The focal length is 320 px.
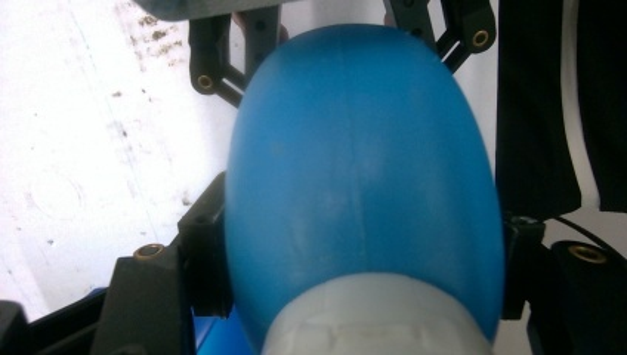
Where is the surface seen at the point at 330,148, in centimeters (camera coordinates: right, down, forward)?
(0.3, -0.6, 6.7)

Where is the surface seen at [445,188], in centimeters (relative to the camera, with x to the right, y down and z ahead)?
(2.7, 0.2, 6.6)

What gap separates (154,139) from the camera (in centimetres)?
26.7

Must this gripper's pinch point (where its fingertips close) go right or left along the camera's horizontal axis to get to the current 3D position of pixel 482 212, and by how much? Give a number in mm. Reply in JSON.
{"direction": "right", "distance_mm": 27}

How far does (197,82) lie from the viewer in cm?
11.1

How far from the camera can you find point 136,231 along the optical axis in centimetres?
29.9

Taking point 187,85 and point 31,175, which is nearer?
point 187,85

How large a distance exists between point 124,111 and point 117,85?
0.021 m

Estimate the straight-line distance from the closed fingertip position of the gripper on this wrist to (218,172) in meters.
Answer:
0.182

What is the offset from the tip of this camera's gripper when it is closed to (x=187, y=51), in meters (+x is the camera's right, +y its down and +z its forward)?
(-0.105, -0.103, 0.127)

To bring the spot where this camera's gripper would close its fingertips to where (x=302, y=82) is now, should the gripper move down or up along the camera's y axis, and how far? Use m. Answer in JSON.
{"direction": "up", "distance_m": 0.030}

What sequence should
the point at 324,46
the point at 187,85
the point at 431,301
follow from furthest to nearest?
the point at 187,85, the point at 324,46, the point at 431,301

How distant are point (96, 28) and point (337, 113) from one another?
0.262 metres

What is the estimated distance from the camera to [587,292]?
0.061m

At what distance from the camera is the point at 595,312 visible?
57 mm

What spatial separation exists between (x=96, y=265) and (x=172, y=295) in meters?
0.326

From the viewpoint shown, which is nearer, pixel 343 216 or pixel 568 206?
pixel 343 216

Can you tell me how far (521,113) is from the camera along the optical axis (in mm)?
319

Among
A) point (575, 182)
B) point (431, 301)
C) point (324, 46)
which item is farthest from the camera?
point (575, 182)

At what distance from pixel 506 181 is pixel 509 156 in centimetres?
2.8

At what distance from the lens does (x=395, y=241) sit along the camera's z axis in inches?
2.49

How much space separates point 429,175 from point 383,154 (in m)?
0.010

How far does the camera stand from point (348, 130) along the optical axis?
6.7cm

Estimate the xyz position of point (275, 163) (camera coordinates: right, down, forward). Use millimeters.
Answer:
(-8, -3, 70)

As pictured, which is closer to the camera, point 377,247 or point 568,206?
point 377,247

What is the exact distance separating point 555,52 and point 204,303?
1.174 ft

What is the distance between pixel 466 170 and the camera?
0.226ft
